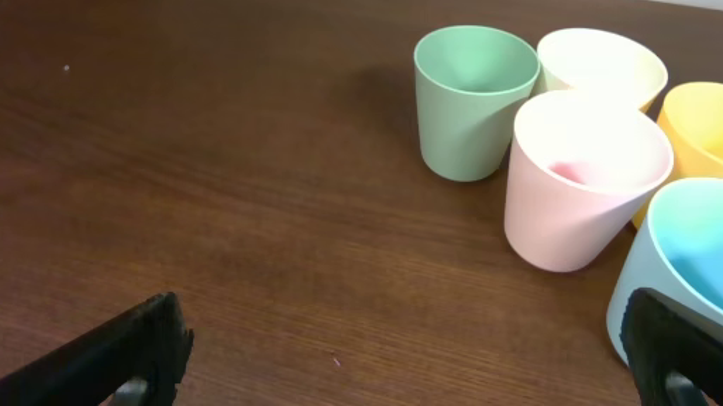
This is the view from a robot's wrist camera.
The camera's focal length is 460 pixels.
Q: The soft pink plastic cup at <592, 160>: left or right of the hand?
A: It's right for the soft pink plastic cup at <592, 160>.
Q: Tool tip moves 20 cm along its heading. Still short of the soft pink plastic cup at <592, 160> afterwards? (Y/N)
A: N
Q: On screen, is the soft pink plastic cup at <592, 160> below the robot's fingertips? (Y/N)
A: N.
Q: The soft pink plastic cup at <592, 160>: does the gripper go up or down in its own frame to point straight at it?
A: For pointing at the soft pink plastic cup at <592, 160>, the required vertical shift in the gripper's frame is down.
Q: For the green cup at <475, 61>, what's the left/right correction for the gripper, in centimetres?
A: Looks like 4.4 cm to the right.
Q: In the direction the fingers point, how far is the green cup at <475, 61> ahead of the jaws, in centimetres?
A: It's 23.6 cm.
